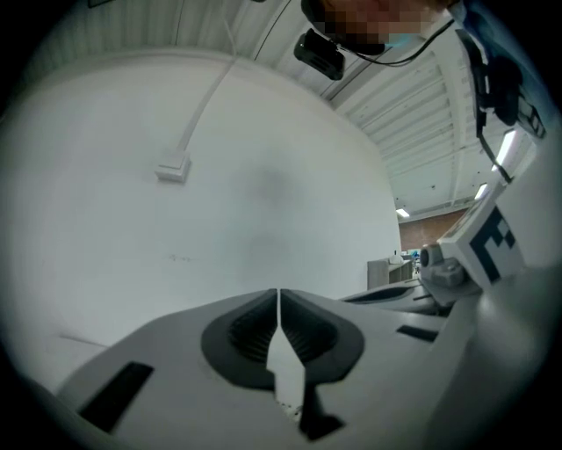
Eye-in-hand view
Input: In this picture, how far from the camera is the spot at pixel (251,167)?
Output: 45.1 centimeters
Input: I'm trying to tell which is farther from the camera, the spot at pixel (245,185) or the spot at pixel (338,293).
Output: The spot at pixel (338,293)
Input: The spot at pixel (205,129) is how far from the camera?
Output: 38.2 centimeters
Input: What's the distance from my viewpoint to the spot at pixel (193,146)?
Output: 35.7 centimeters
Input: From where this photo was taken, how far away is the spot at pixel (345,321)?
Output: 5.7 centimeters
